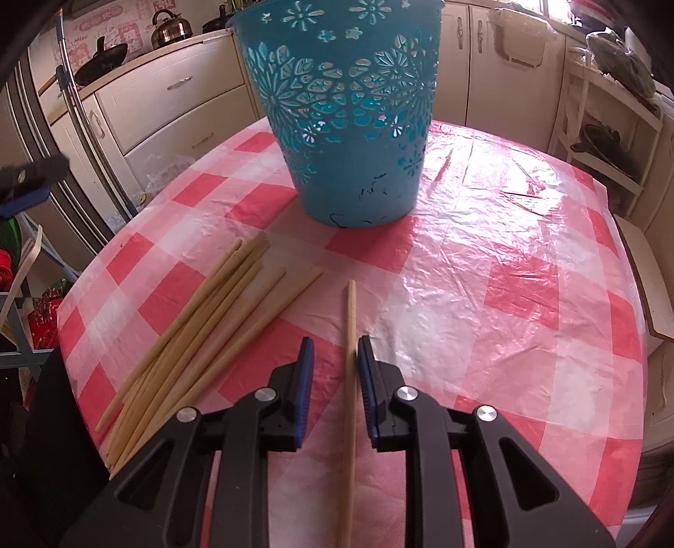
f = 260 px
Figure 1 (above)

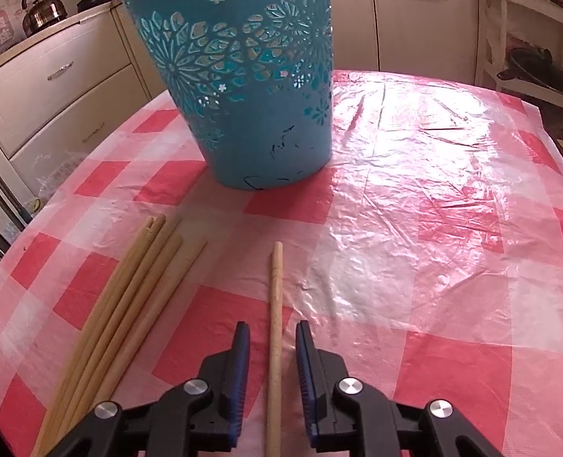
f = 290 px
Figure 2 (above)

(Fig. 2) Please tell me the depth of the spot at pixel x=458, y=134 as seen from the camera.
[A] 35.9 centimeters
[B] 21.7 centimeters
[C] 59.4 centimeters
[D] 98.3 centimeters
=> B
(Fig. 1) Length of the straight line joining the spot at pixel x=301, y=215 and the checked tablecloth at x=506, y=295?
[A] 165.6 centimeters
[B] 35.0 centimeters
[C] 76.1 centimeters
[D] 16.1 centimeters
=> D
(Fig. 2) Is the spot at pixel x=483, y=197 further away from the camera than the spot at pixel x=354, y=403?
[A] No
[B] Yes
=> B
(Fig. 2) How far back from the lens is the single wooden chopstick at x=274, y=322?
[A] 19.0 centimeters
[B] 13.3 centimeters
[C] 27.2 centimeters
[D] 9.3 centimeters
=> B
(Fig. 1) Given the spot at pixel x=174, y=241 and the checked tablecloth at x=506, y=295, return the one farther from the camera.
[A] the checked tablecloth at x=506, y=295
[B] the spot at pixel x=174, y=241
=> B
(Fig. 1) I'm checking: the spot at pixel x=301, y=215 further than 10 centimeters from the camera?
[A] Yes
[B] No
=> A
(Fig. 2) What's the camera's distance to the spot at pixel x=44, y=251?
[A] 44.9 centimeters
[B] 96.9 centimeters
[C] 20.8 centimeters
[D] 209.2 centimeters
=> C
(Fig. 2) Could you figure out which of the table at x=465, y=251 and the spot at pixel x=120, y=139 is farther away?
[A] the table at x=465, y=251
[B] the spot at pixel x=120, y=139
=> B
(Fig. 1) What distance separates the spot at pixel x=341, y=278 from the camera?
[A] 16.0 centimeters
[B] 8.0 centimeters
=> A
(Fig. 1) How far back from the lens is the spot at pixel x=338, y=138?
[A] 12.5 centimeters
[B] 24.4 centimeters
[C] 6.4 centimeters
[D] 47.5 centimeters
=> A
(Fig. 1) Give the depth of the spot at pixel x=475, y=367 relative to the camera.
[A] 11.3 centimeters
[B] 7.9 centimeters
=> A
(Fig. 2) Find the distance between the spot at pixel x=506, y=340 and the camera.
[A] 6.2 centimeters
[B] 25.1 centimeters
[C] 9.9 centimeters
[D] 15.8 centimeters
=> C
